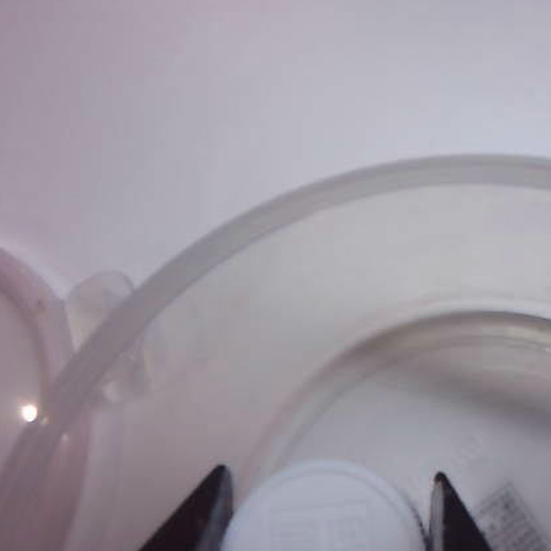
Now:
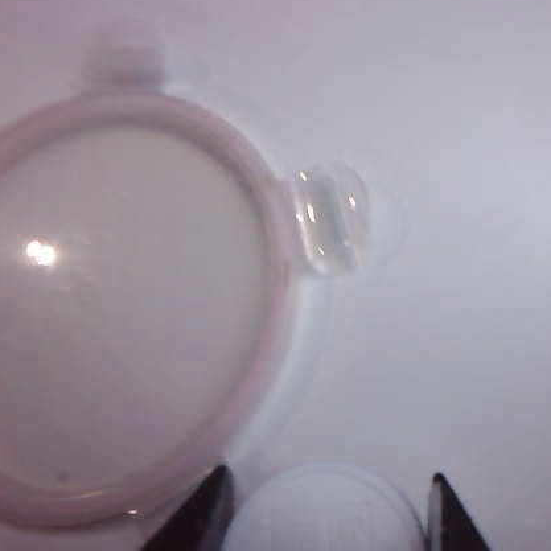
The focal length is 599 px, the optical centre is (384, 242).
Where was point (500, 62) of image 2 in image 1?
[294, 130]
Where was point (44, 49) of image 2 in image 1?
out of view
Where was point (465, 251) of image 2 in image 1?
[268, 344]
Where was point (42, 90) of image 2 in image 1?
out of view
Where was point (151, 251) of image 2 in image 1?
out of view
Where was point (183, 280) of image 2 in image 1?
out of view
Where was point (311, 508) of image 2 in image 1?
moved
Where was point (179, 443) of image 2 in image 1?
out of view
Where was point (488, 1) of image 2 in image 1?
[279, 72]
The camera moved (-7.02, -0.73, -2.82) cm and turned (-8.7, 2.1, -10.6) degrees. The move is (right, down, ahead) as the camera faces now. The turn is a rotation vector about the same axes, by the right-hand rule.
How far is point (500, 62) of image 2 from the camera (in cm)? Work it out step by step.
Match in image 1: (294, 130)
Lens distortion: small
With the camera's turn undone = (294, 130) rotated by (8.7, -2.1, 10.6) degrees = (299, 14)
Shift in x = 299 - 500 = -201 px
Pixels from centre = 299 - 384 = -85 px
Depth = (focal length * move right - pixels from centre * move ahead) / shift = (599 * (-7.02) - (-85) * (-2.82)) / (-201) = (-4204.98 - 239.7) / (-201) = -4444.68 / (-201) = 22.1 cm
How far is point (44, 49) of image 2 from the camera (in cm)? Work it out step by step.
Match in image 1: out of view, so can't triangulate
Depth ≈ 26.2 cm
